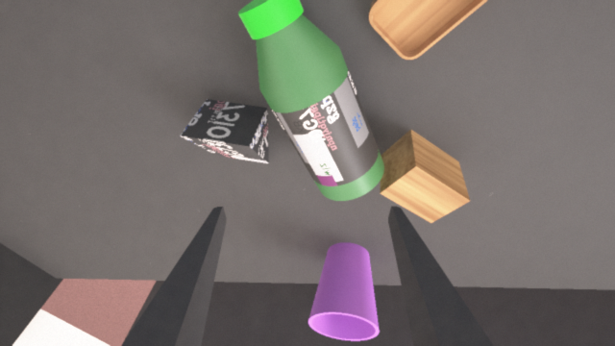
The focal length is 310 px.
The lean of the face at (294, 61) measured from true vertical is 58 degrees.
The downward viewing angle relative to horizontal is 45 degrees.
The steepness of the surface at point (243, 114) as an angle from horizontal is 90 degrees.
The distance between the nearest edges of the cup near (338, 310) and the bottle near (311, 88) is 11.4 centimetres.
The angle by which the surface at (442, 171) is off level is 90 degrees.
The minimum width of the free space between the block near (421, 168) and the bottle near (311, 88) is 0.5 centimetres.
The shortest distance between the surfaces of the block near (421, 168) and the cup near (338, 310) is 10.3 centimetres.
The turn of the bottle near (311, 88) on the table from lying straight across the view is 65 degrees.
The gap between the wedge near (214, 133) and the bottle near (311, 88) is 2.0 centimetres.
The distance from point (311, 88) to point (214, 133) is 7.9 centimetres.
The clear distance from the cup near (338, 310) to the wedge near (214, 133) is 12.6 centimetres.
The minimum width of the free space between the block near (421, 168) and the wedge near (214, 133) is 8.9 centimetres.
